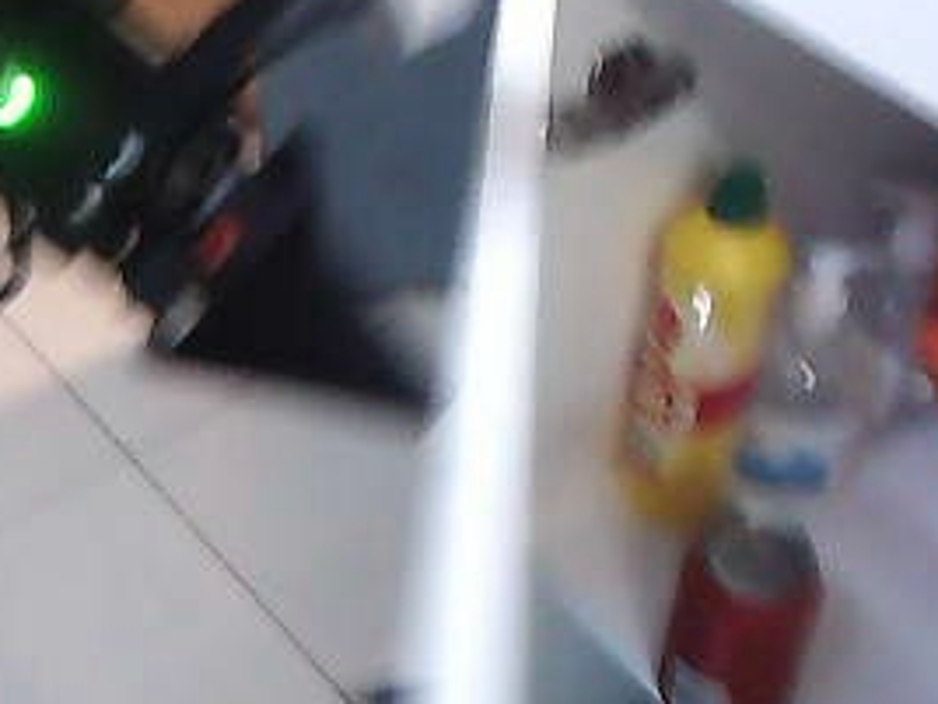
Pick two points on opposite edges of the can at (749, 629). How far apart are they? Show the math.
Actual span ≈ 6.1 cm
Opposite edges: (674, 609), (806, 645)
Apparent span = √((806 − 674)² + (645 − 609)²) = 137 px
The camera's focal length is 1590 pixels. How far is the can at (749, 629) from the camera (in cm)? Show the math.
Distance from the camera = focal length × actual span ÷ apparent span = 1590 × 6.1 ÷ 137 = 70.8 cm
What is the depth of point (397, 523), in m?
1.55
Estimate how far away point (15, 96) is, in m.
0.38
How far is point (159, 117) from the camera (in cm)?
38.1
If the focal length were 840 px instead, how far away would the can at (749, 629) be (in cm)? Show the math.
Distance from the camera = focal length × actual span ÷ apparent span = 840 × 6.1 ÷ 137 = 37.4 cm
